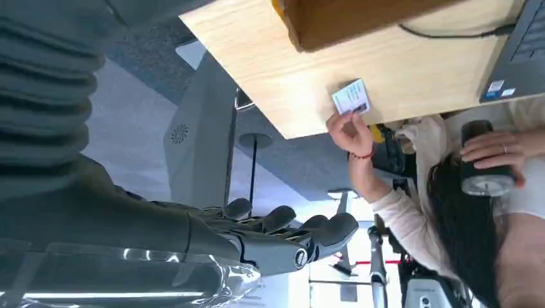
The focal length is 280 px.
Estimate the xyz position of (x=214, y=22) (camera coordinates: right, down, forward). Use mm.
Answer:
(-76, -175, 360)

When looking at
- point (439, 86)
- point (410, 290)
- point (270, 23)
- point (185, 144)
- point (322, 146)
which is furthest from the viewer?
point (322, 146)

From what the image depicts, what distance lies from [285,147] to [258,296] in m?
3.444

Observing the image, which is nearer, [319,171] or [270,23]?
[270,23]

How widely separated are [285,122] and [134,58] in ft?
4.084

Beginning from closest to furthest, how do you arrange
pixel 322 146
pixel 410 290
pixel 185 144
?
1. pixel 185 144
2. pixel 410 290
3. pixel 322 146

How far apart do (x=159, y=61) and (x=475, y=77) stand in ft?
4.755

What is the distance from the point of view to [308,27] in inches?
8.78

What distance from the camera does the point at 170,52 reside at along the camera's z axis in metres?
1.422

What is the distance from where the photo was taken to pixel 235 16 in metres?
0.352

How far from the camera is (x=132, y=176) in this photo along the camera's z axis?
3206 mm

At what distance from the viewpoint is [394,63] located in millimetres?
424

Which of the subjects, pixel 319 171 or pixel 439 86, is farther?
pixel 319 171

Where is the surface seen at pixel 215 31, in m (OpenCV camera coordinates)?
(-0.078, -0.169, 0.373)

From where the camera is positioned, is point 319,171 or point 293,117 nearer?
point 293,117

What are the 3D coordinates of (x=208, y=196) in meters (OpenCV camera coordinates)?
(-0.258, 0.160, 1.109)

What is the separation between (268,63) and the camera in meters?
0.428

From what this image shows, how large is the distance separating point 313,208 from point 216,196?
3530mm

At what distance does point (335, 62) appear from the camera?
0.424 meters

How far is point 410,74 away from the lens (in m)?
0.444

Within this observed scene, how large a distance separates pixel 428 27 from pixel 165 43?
130.5 cm

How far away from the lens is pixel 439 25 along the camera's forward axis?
0.362 metres

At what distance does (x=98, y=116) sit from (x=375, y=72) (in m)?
2.124
